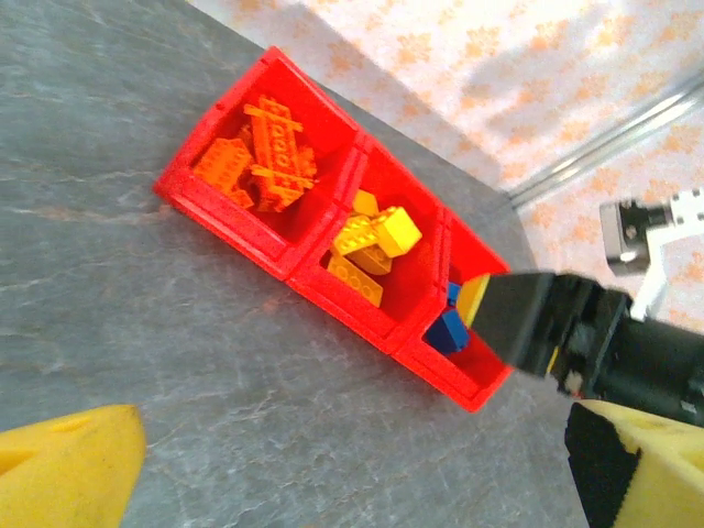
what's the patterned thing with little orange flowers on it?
looks like wallpaper or printed cloth
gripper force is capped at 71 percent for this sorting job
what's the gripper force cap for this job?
71 percent
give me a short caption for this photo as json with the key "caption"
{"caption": "a robot gripper reaching into a red three-section bin of toy bricks"}
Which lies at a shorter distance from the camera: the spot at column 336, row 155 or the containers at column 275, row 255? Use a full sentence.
Of the spot at column 336, row 155 and the containers at column 275, row 255, the one in front from the camera's view is the containers at column 275, row 255.
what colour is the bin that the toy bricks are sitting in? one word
red
